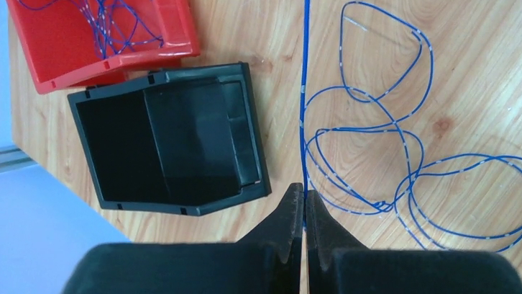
Input: To grasp the empty black bin at column 169, row 143, what opening width is needed? No need to be exact.
Output: 12 cm
